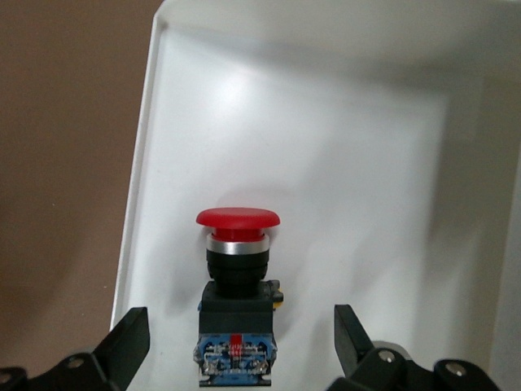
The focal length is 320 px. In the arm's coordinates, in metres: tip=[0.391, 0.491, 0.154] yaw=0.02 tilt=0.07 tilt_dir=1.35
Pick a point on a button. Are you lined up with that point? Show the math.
Button: pixel (237, 288)
Where the gripper would land: (241, 311)
Error right in the image ~ -0.001 m
Error up in the image ~ 0.021 m
Image right, in the arm's axes = (cos(yaw), sin(yaw)) = (cos(0.02), sin(0.02)) = (1.000, 0.020)
Image up, in the arm's axes = (-sin(yaw), cos(yaw)) = (-0.020, 1.000)
Move = error right * image right + error up * image up = -0.001 * (1.000, 0.020) + 0.021 * (-0.020, 1.000) = (-0.001, 0.021) m
New position = tip + move = (0.391, 0.491) + (-0.001, 0.021) = (0.390, 0.512) m
Length of the move = sqrt((-0.001)**2 + 0.021**2) = 0.021 m
Lined up (within 0.02 m)? 0.021 >= 0.02, so no
